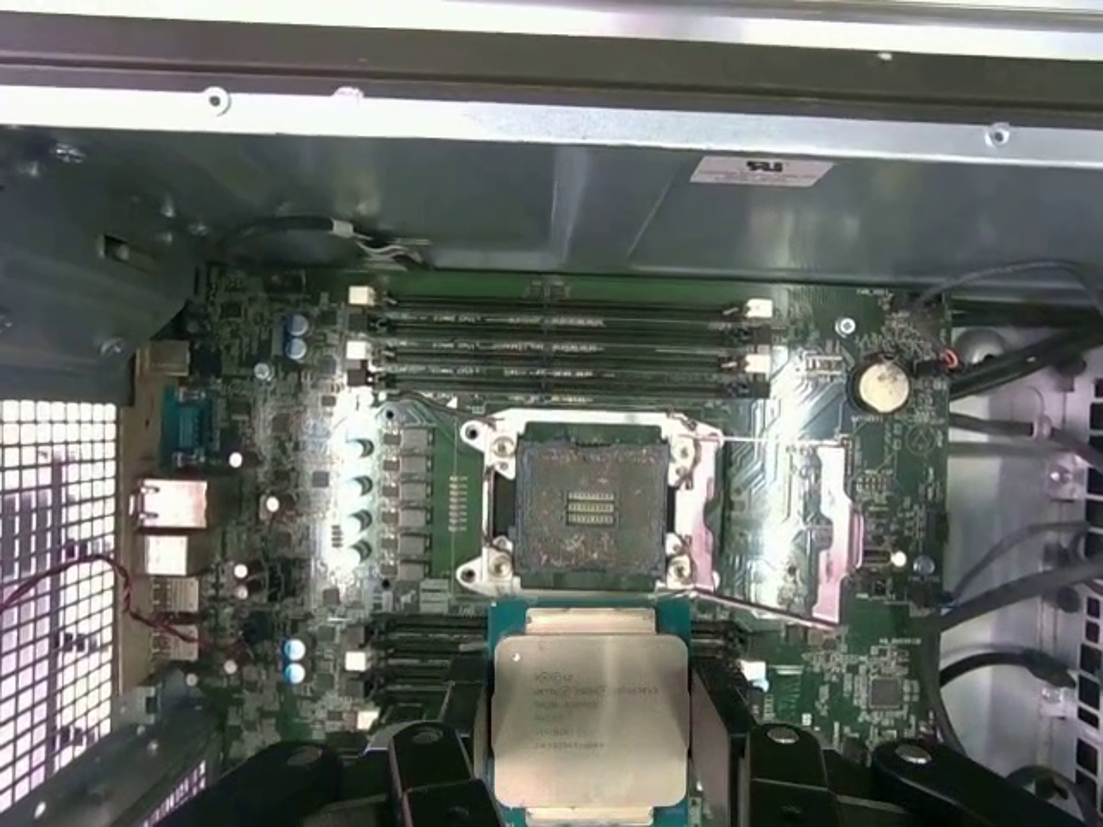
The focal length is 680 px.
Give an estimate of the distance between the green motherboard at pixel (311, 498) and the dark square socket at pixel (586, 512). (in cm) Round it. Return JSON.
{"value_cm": 11}
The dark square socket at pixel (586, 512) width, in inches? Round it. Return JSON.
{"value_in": 2}
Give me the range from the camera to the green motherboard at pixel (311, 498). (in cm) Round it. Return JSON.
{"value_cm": 27}
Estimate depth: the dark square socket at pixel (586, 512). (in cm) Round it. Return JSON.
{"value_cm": 27}
